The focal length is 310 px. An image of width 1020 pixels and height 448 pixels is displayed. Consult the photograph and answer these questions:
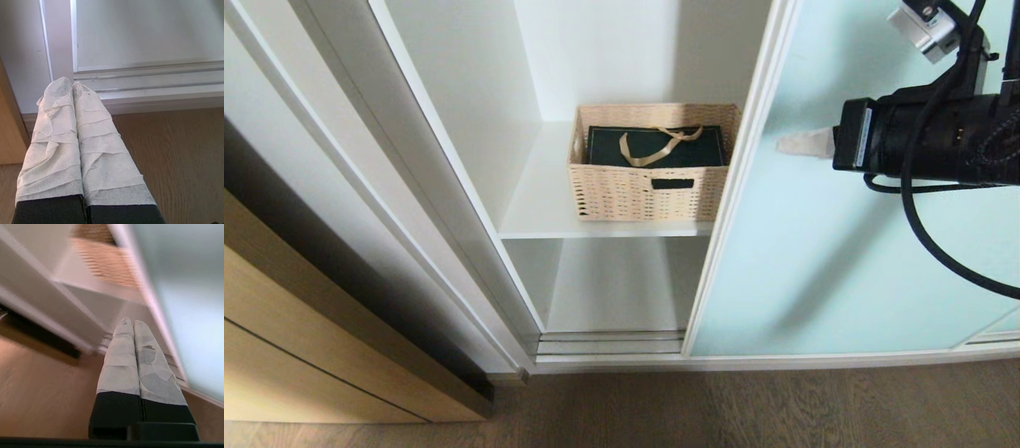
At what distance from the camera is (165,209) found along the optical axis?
2.457 ft

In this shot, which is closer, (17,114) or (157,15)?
(17,114)

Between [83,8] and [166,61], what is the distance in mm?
296

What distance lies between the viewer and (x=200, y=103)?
2.853ft

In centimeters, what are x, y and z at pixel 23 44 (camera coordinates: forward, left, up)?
(53.2, 15.5, 11.9)

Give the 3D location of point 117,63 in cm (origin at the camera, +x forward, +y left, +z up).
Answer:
(85.5, -1.0, 12.9)

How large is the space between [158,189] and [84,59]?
0.377m

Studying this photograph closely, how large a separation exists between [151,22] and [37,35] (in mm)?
490

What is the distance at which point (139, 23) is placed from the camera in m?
0.927

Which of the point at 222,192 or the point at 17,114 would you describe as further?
the point at 222,192

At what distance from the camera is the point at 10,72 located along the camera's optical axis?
0.594 m

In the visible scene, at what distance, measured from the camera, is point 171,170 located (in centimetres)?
80.2

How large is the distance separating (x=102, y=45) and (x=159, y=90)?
20.0 centimetres

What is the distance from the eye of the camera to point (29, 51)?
0.553m

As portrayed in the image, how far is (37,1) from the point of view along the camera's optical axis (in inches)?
18.17

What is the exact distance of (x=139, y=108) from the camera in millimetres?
860

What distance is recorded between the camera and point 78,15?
91.0cm

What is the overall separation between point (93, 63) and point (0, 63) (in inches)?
16.82

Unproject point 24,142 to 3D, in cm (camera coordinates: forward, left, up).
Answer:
(63.8, 18.2, -6.5)

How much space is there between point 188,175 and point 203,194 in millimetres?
53
